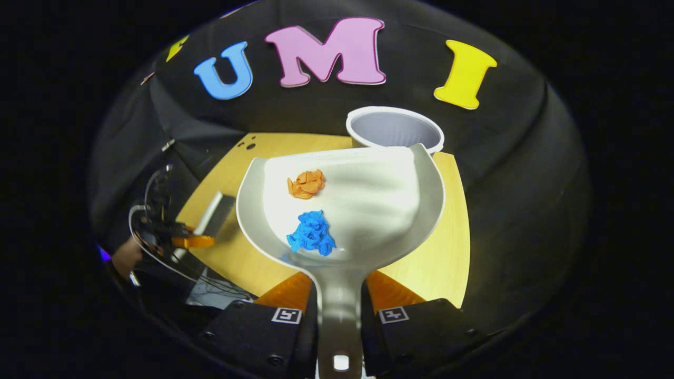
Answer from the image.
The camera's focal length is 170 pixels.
Operator: Scanning the photo from top to bottom, do you reach the smaller orange scrap at pixel (305, 183) after the worktop at pixel (448, 252)?
a. no
b. yes
Robot: a. no
Operator: If I want a cropped picture showing the blue scrap at pixel (312, 232) without the worktop at pixel (448, 252), should I cut from the left or right side?
a. left
b. right
Robot: b. right
Operator: Between the worktop at pixel (448, 252) and the smaller orange scrap at pixel (305, 183), which has the smaller pixel column number, counting from the image's left edge: the smaller orange scrap at pixel (305, 183) or the worktop at pixel (448, 252)?
a. the smaller orange scrap
b. the worktop
Robot: a. the smaller orange scrap
Operator: If the blue scrap at pixel (312, 232) were picked up and set down right beside the worktop at pixel (448, 252), would it have moved mostly toward the camera or away from the camera?
a. away from the camera
b. toward the camera
Robot: a. away from the camera
Operator: If the camera's view of one object were obstructed by the other after lining them up, which would be getting obstructed, the smaller orange scrap at pixel (305, 183) or the worktop at pixel (448, 252)?
a. the worktop
b. the smaller orange scrap
Robot: a. the worktop
